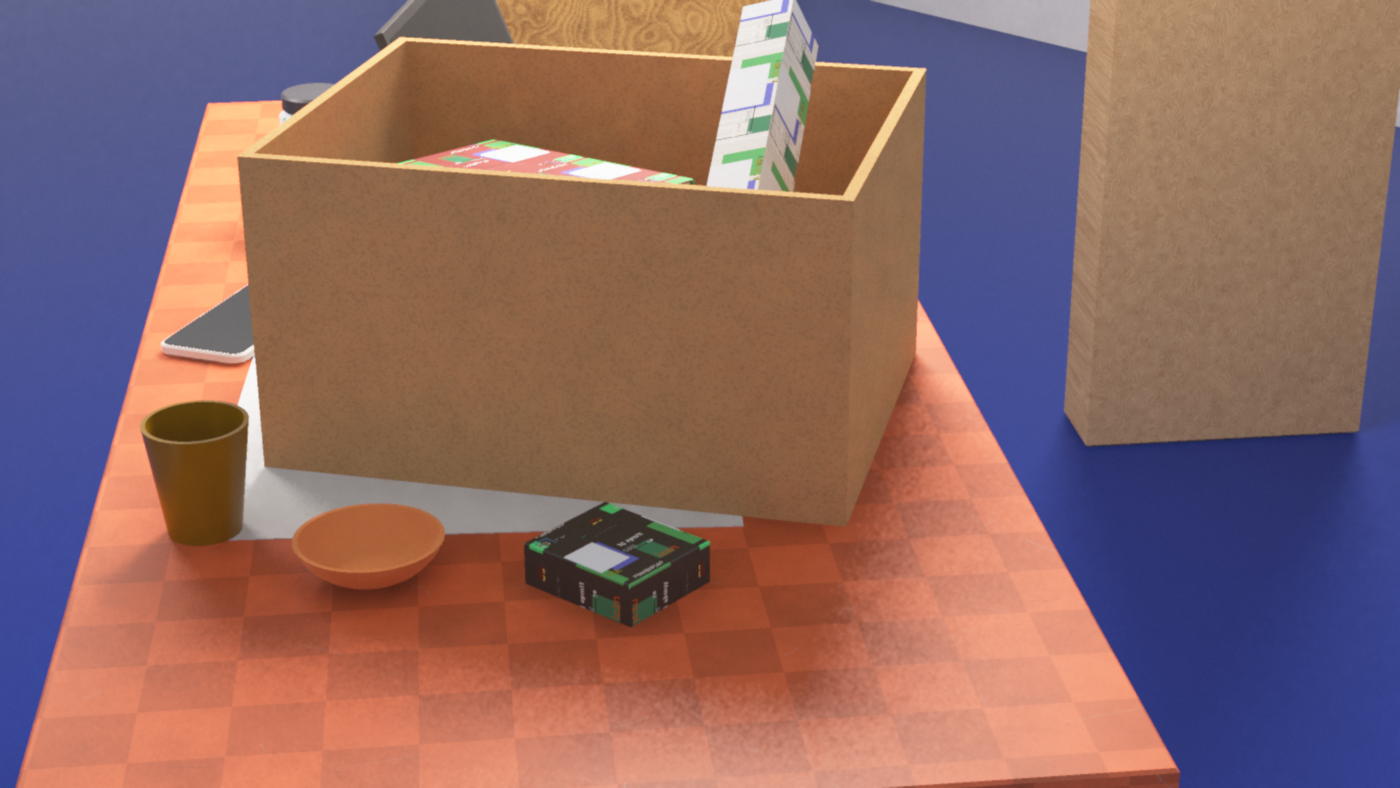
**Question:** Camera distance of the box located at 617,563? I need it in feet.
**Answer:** ~4.5 feet

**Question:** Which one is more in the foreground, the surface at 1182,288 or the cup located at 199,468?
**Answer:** the cup located at 199,468

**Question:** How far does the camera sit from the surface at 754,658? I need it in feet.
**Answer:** ~4.4 feet

